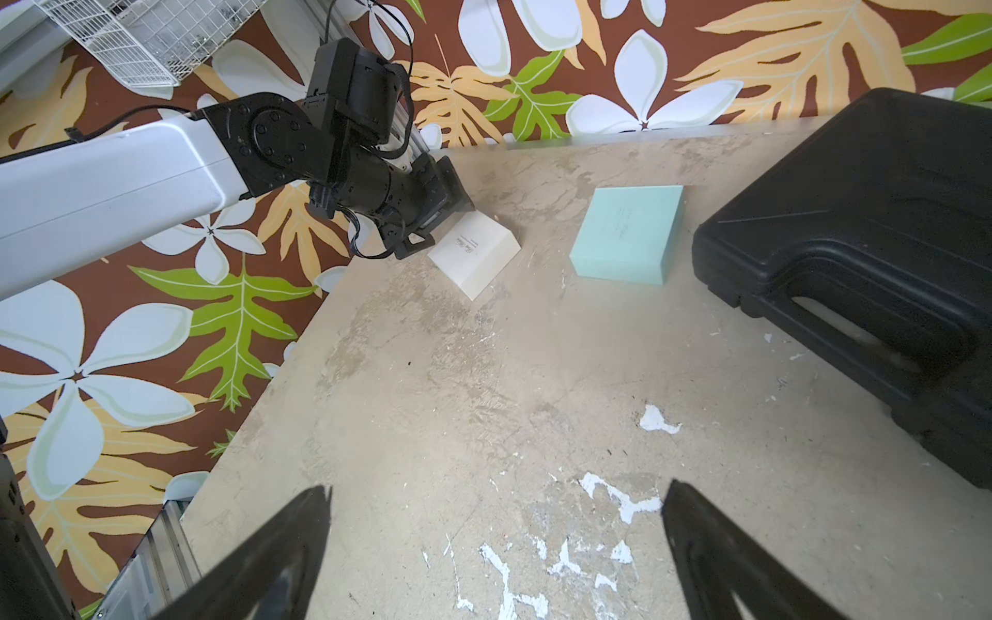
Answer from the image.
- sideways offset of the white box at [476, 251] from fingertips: Left 0.026 metres.
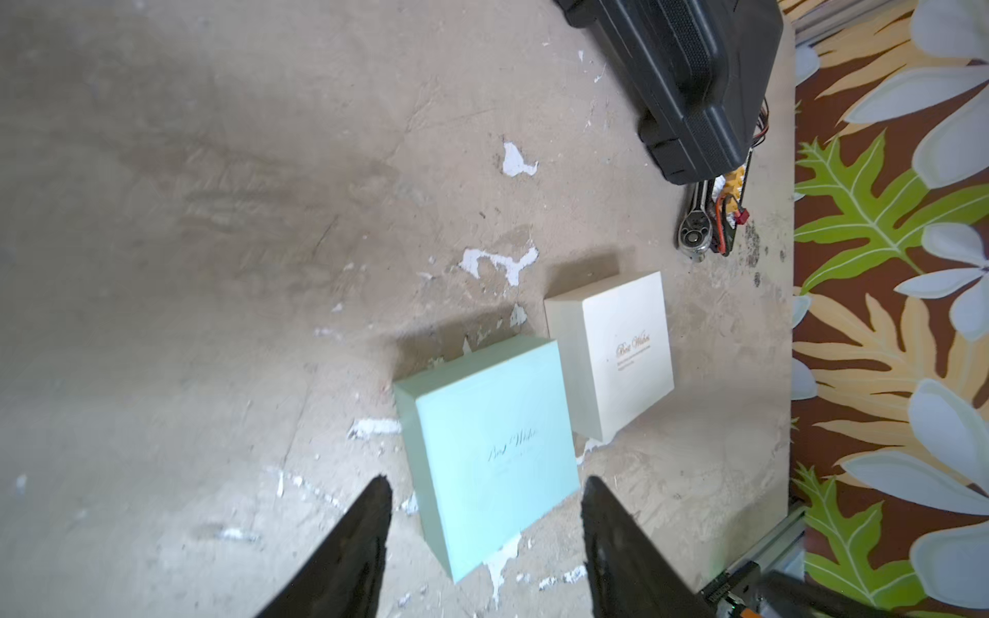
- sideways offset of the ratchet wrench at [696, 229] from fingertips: Right 0.198 metres.
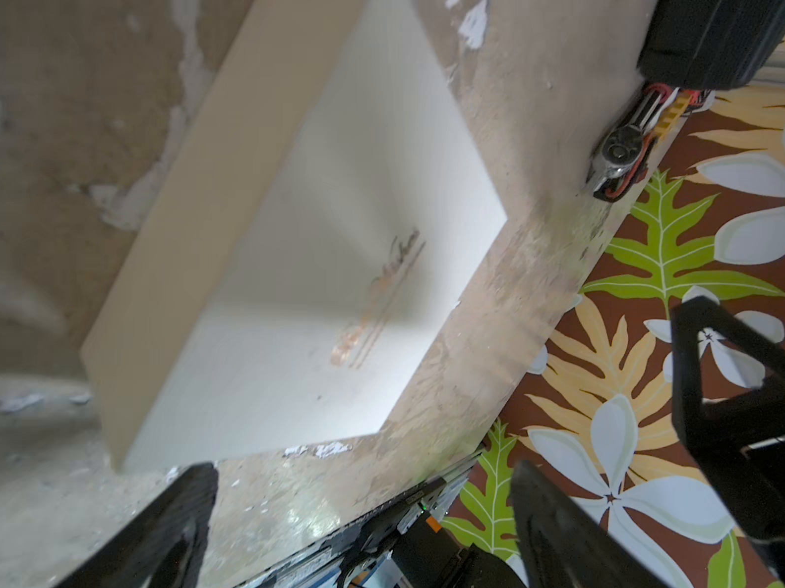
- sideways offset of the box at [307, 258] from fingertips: Left 0.012 metres.
